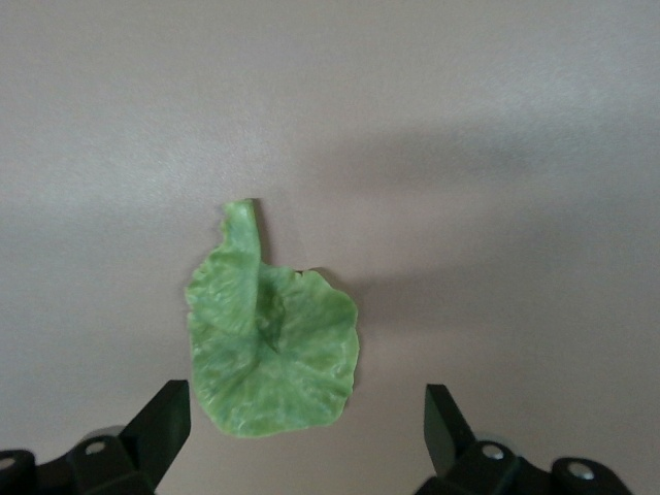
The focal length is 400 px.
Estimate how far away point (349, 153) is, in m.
0.227
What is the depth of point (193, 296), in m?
0.231
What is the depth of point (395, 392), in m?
0.256
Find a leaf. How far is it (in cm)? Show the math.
Position in the image: (273, 335)
Endpoints: (188, 323), (356, 311)
Apparent span = √((356 - 188)² + (323 - 311)²) = 168 px
Physical span ≈ 10.2 cm
Depth = focal length · physical span / apparent span = 400 · 10.2 / 168 = 24.3 cm
